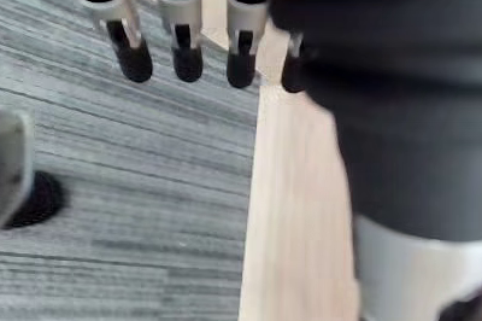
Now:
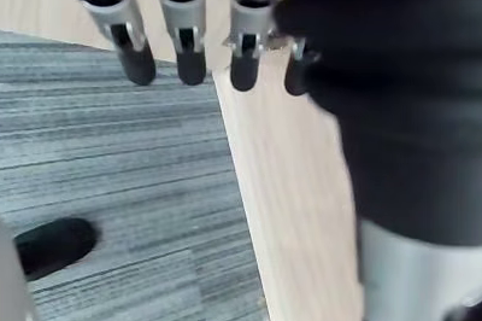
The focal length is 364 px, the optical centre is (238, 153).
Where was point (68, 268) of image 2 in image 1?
[7, 233]
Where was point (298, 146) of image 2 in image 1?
[329, 196]
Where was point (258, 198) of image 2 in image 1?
[267, 237]
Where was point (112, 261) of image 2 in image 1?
[67, 247]
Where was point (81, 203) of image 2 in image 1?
[61, 162]
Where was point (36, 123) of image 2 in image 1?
[51, 54]
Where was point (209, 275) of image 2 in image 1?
[176, 312]
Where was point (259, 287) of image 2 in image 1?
out of view
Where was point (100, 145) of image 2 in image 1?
[111, 107]
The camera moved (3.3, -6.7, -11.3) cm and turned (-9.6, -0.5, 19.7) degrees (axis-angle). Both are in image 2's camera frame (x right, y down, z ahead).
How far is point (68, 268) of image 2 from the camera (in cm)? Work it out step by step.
Same point in image 1: (7, 233)
Lens distortion: small
With the camera's turn undone = (7, 233) rotated by (9.6, 0.5, -19.7) degrees = (49, 241)
Disparity in y = 241 - 268 = -27 px
Pixels from centre = 241 - 153 = 88 px
Depth = (focal length * move down - pixels from centre * move ahead) / disparity = (364 * (-6.7) - 88 * (-11.3)) / (-27) = (-2438.8 - (-994.4)) / (-27) = -1444.4 / (-27) = 53.5 cm
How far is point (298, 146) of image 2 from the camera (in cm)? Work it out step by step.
Same point in image 1: (329, 196)
Lens distortion: small
With the camera's turn undone = (329, 196) rotated by (9.6, 0.5, -19.7) degrees = (331, 102)
Disparity in y = 102 - 146 = -44 px
Pixels from centre = 102 - 153 = -51 px
Depth = (focal length * move down - pixels from centre * move ahead) / disparity = (364 * (-6.7) - (-51) * (-11.3)) / (-44) = (-2438.8 - 576.3) / (-44) = -3015.1 / (-44) = 68.5 cm
